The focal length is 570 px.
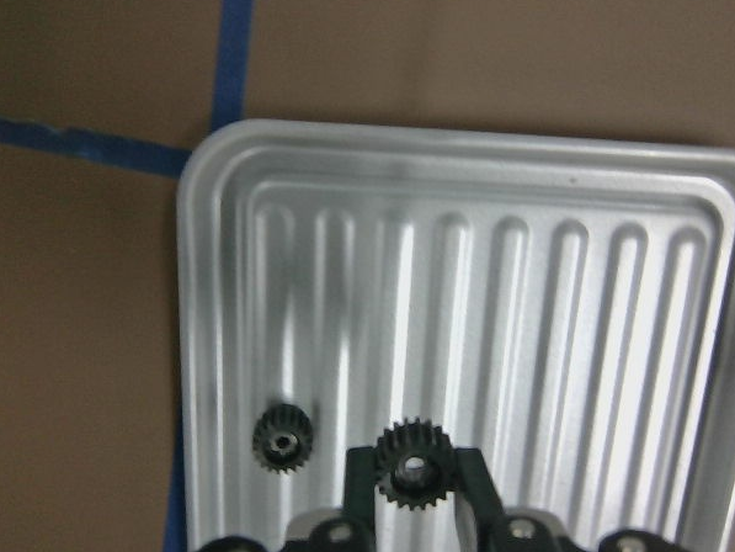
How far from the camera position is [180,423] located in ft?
0.698

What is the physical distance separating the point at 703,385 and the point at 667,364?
0.016 metres

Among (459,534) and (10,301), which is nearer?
(459,534)

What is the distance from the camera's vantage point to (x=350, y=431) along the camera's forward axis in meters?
0.211

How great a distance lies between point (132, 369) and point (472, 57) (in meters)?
0.159

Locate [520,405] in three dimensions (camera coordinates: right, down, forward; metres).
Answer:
(0.056, 0.047, 0.208)

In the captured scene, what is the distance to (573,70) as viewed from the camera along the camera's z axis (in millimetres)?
184

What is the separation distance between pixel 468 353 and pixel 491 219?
48 mm

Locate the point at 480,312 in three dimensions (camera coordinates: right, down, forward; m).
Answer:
(0.040, 0.013, 0.200)

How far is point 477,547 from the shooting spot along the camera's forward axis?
0.361 feet

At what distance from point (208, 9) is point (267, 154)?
0.158 feet

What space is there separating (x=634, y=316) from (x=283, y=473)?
140 mm

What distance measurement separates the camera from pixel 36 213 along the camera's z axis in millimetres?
196

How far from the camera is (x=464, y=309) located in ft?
0.656

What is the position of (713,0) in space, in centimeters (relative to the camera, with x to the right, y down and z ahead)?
(10.9, -8.7, 17.8)

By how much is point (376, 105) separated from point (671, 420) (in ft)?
0.511

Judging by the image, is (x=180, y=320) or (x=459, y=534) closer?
(x=459, y=534)

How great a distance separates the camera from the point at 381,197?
0.192 meters

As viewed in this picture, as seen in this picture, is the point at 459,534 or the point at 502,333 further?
the point at 502,333

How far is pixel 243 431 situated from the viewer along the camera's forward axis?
8.32 inches

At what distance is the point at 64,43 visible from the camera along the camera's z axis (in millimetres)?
183
